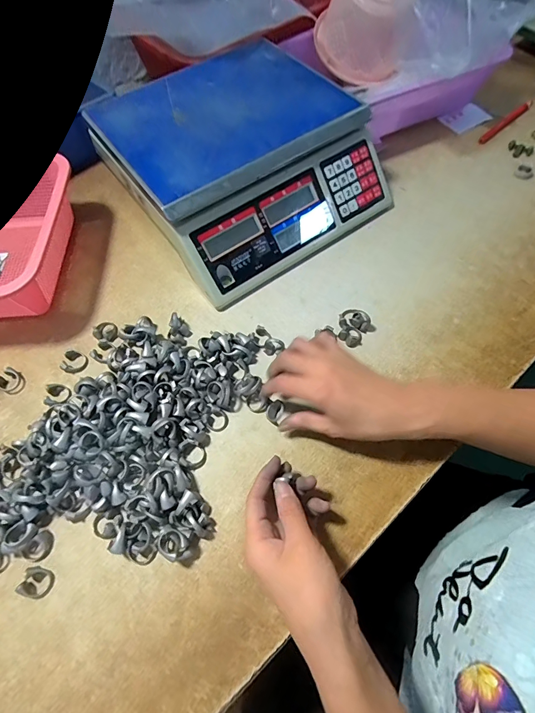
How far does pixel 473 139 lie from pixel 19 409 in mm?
725

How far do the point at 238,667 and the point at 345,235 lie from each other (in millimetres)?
458

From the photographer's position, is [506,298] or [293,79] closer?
[506,298]

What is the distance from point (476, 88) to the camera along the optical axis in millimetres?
552

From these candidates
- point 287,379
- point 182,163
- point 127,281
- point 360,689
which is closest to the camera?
point 360,689

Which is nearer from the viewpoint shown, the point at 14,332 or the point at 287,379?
the point at 287,379

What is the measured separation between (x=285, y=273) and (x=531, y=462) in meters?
0.316

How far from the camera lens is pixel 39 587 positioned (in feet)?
1.016

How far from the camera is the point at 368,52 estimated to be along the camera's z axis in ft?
1.713

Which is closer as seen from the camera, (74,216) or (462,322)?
(462,322)

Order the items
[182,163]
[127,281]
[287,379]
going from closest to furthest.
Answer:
[287,379] → [182,163] → [127,281]

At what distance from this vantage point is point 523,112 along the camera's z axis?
1.975 feet

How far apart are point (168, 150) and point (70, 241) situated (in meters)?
0.185

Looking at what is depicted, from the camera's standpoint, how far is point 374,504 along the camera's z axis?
0.330 m

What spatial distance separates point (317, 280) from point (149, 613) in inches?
14.73

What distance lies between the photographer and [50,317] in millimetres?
438

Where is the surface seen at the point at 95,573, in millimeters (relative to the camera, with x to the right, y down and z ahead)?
(-147, 185, 314)

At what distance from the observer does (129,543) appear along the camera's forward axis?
313 mm

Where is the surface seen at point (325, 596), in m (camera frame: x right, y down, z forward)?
(0.038, 0.156, 0.239)

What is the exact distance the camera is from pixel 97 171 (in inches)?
21.93

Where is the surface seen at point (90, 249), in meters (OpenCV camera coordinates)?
(-0.236, -0.143, 0.490)

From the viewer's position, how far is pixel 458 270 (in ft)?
1.482

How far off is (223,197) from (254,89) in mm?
180
